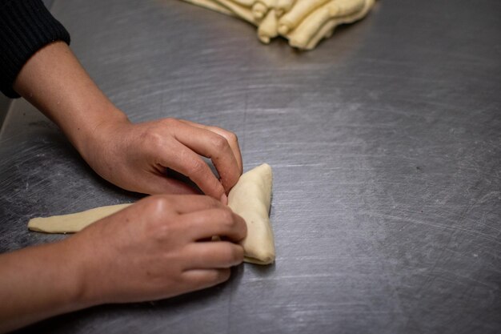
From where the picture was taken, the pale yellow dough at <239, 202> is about 71.7 centimeters away.
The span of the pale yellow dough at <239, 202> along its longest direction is 21.5 centimeters.
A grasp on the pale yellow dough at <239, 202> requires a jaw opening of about 7.5 centimeters.
